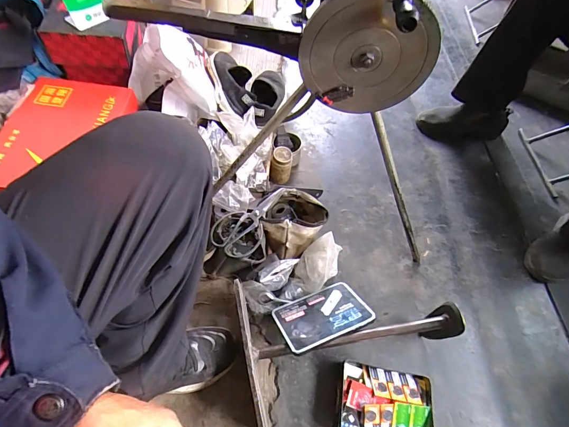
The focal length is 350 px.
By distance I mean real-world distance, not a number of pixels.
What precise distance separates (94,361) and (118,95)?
65.9cm

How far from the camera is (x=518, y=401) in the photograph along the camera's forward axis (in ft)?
2.153

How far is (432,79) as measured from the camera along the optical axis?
1093 millimetres

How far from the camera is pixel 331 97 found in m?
0.476

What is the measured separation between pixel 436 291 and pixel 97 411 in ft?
2.162

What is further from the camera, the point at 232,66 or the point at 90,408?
the point at 232,66

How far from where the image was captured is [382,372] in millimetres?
624

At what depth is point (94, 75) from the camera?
0.771m

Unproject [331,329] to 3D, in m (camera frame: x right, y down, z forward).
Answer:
(0.079, 0.197, 0.598)

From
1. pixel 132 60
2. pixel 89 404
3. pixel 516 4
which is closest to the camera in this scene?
pixel 89 404

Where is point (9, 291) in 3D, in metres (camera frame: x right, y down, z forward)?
(-0.206, 0.058, 0.254)

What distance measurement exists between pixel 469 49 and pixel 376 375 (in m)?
1.132

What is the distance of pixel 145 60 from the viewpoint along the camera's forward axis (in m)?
0.796

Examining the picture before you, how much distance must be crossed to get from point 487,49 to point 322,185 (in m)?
0.475

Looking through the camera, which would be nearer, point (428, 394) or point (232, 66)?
point (428, 394)

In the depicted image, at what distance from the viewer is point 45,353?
0.862 feet

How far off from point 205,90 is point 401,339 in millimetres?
716

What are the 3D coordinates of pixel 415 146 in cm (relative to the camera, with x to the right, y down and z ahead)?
(35.5, -18.2, 94.5)

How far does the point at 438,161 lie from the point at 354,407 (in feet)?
2.109

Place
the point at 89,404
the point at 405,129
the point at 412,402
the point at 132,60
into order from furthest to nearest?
the point at 405,129, the point at 132,60, the point at 412,402, the point at 89,404

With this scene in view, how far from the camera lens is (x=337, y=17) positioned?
0.385 meters

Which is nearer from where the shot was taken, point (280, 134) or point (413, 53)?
point (413, 53)

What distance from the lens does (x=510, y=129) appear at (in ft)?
3.180
